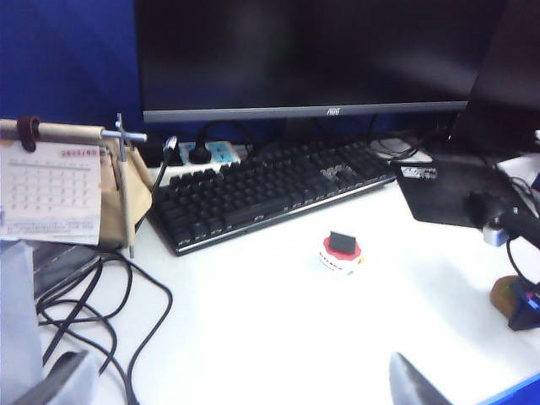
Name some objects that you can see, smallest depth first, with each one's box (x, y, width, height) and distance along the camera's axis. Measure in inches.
- black cable: [42, 262, 60, 102]; 16.7 in
- paper calendar: [0, 140, 101, 105]; 17.0 in
- black cable: [35, 267, 59, 46]; 17.4 in
- small black block: [329, 231, 27, 23]; 19.6 in
- black computer monitor: [136, 0, 371, 123]; 20.4 in
- black keyboard: [152, 143, 243, 113]; 21.6 in
- black cable: [135, 137, 42, 95]; 22.3 in
- black cable: [196, 120, 61, 36]; 25.5 in
- power strip: [148, 141, 92, 45]; 27.4 in
- black cable: [369, 120, 84, 41]; 33.6 in

